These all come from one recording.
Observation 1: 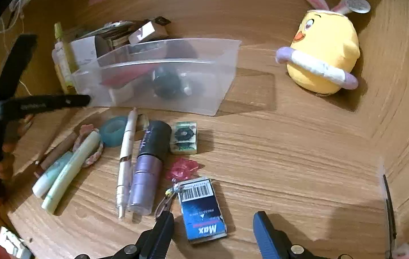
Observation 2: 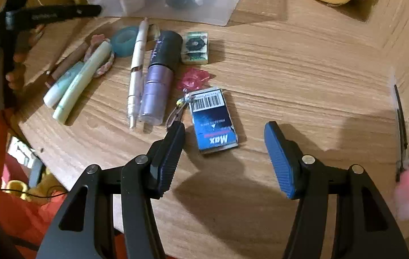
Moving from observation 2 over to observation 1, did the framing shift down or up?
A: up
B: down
A
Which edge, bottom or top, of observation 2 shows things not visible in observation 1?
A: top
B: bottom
B
